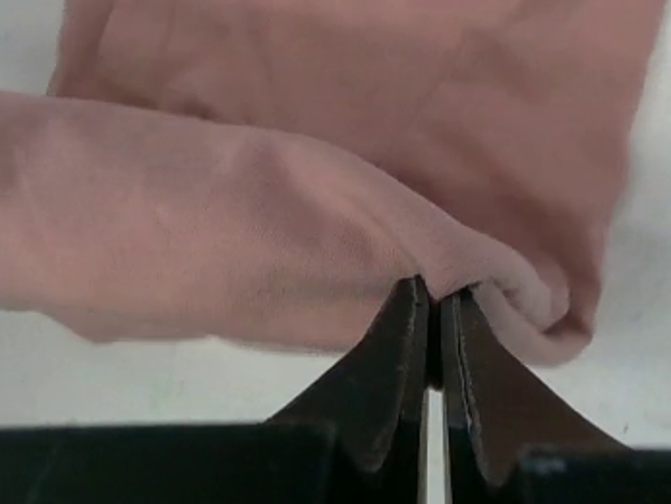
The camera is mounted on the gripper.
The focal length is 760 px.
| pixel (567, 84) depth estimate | 26.1 centimeters. |
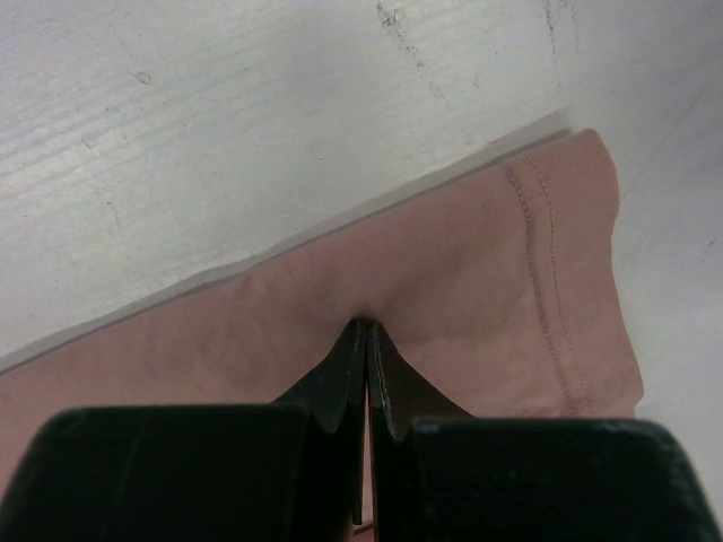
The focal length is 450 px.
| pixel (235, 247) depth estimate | 13.9 centimeters. |
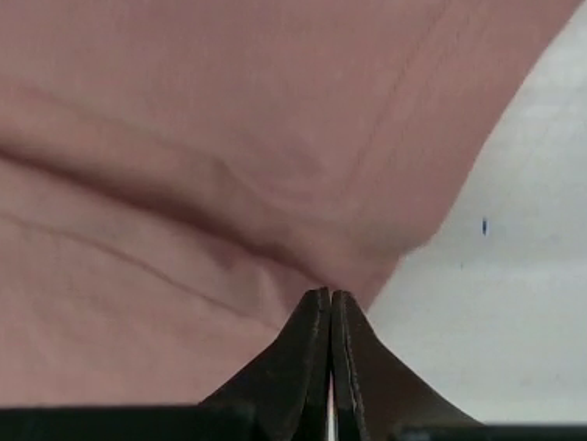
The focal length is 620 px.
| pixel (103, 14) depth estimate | 13.9 centimeters. |
